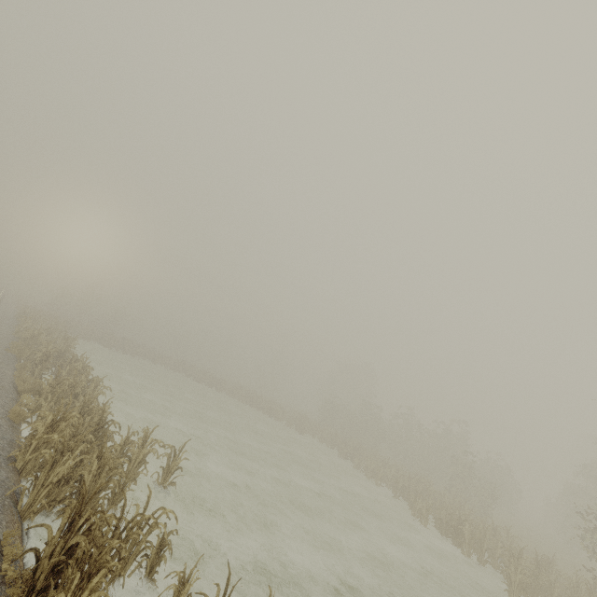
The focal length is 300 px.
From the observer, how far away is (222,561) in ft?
24.2

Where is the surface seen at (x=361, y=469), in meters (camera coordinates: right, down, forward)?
(5.20, 14.15, 24.67)

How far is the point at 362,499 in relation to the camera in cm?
1852

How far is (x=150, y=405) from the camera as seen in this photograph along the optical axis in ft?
66.1

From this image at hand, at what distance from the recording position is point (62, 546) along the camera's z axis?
4156mm

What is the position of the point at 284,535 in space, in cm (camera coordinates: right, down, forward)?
(-48, 782, 983)

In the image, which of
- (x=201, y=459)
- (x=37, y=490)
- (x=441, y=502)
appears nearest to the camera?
(x=37, y=490)

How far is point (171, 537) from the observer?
7469 mm

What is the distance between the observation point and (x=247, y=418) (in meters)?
31.5

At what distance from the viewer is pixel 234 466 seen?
1480 centimetres

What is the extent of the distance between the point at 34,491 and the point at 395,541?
14.0 m

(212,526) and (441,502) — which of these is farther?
(441,502)

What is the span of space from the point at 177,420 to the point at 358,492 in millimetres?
12748

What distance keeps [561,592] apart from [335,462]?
15598mm

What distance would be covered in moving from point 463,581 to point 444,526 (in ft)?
14.1

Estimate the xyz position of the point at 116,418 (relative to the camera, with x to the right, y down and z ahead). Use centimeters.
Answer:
(-902, 593, 1477)

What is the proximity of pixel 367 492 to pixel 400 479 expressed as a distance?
244 cm

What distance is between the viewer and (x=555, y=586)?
12.1 m

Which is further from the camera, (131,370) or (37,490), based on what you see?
(131,370)

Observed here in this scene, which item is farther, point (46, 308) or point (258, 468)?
point (46, 308)

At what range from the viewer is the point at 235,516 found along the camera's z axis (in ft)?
32.3

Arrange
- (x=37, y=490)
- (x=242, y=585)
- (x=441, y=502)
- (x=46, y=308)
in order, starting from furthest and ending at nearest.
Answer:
(x=46, y=308), (x=441, y=502), (x=242, y=585), (x=37, y=490)
